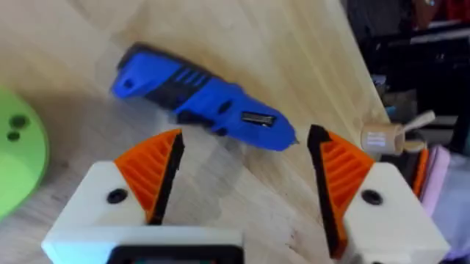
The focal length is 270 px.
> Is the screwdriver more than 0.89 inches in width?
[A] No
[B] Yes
[B] Yes
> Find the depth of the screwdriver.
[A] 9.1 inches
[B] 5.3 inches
[A] 9.1 inches
